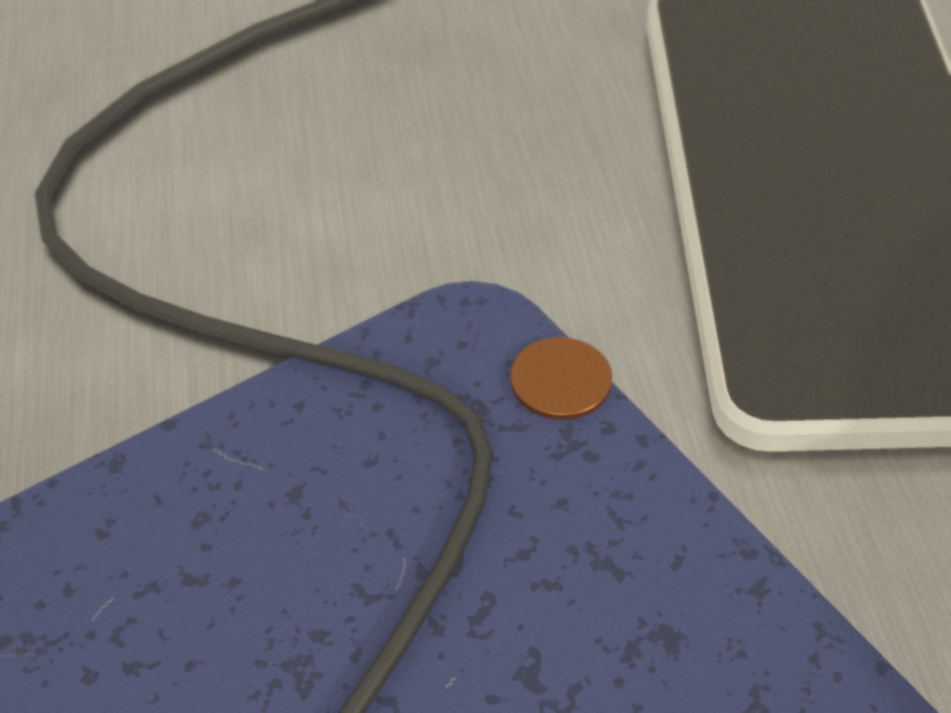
What is the range offset of the surface at (x=525, y=291) behind the surface at (x=170, y=576)? Answer: About 4.5 centimeters
Can you tell how far the coin near (x=561, y=378) is from the camera? Answer: About 27.0 centimeters
Tell me the distance between the camera and the surface at (x=860, y=191). Answer: About 29.6 centimeters
Out of the surface at (x=443, y=527) and the surface at (x=47, y=240), which is closer in? Answer: The surface at (x=443, y=527)
the depth at the surface at (x=550, y=357)? Answer: About 27.4 centimeters
depth from camera for the surface at (x=193, y=213) Answer: About 30.7 centimeters
Based on this photo, what's the distance between the surface at (x=443, y=527) and the coin near (x=561, y=378)? Answer: About 4.0 centimeters
